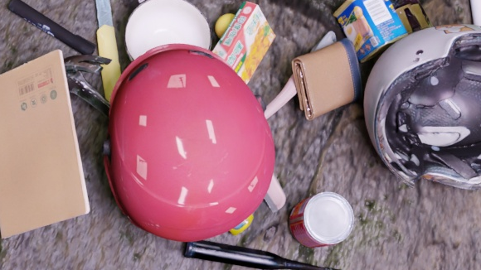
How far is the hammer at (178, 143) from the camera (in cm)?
98.4
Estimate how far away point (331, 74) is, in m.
1.028
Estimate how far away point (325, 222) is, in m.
0.956
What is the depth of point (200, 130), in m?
0.815
